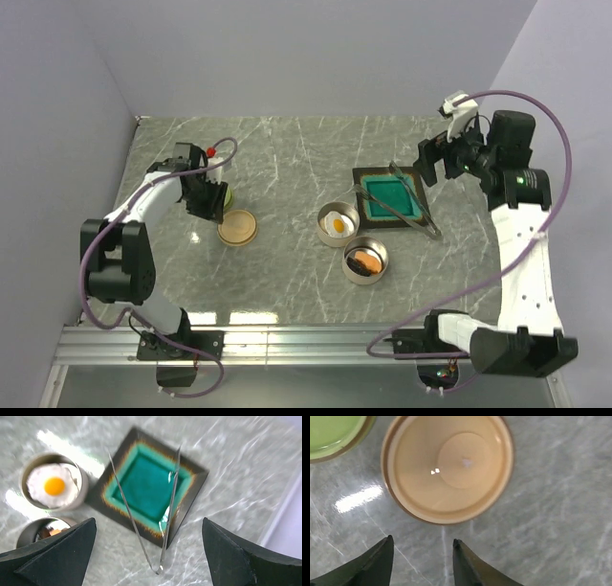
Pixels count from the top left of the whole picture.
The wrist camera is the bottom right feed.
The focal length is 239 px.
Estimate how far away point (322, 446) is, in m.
0.179
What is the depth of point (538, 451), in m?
0.221
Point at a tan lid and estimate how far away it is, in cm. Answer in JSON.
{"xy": [447, 457], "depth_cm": 19.7}
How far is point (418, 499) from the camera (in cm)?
21.1
